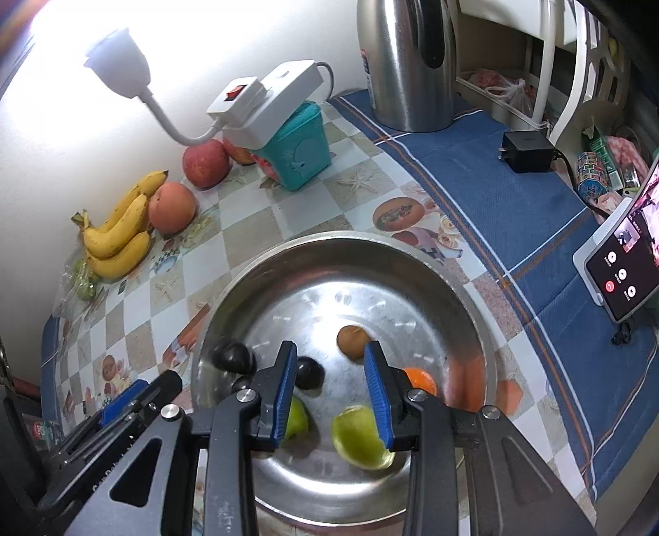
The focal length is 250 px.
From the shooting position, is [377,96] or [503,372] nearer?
[503,372]

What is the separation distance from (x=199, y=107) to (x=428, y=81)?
1.098ft

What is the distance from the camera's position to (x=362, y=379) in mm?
185

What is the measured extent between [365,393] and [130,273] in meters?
0.382

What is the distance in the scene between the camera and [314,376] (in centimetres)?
18.0

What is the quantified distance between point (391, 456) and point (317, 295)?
5.64 inches

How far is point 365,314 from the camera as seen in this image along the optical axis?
20.4cm

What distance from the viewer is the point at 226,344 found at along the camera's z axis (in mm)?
208

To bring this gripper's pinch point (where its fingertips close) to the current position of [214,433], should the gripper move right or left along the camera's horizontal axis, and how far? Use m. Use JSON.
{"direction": "left", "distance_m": 0.034}

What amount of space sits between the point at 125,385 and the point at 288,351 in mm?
304

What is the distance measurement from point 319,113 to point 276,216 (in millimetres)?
123

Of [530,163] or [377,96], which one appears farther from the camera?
[377,96]

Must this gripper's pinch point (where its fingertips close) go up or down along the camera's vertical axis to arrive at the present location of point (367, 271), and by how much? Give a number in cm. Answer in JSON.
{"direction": "up", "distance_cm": 4.6}

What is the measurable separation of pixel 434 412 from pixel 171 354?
0.269m

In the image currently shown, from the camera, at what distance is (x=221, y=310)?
0.674 feet

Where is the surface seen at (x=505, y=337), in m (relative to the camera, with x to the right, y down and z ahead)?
(0.144, 0.044, 0.165)

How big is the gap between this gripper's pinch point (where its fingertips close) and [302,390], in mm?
83

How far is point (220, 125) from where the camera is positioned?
0.558ft

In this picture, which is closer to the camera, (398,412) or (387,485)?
(398,412)

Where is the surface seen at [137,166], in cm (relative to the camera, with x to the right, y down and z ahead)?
(-33.1, -20.2, 31.0)

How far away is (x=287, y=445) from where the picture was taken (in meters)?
0.175

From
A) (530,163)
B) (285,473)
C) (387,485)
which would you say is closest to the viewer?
(387,485)

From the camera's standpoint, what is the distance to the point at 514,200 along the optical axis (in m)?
0.209

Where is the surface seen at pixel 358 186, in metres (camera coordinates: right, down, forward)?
(0.033, -0.105, 0.259)

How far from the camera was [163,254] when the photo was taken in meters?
0.299

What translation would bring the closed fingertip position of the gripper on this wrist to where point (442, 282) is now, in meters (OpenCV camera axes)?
(0.080, -0.037, 0.039)

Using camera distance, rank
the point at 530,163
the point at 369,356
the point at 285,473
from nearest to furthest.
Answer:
the point at 369,356, the point at 285,473, the point at 530,163
